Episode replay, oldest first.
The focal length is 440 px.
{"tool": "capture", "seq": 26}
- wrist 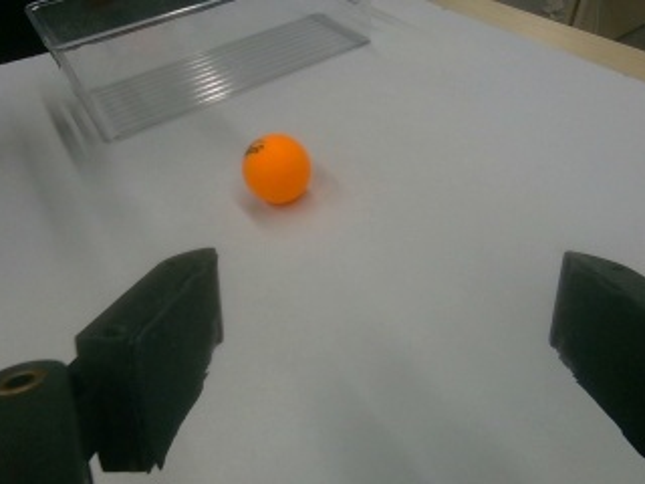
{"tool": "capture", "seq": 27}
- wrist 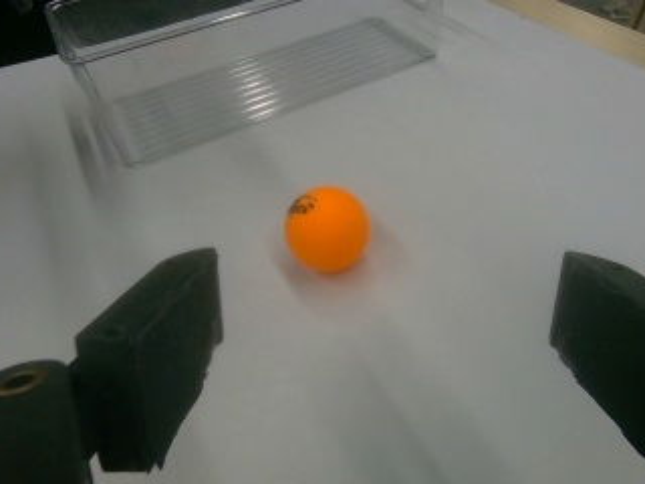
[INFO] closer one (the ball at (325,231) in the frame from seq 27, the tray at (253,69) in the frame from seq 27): ball
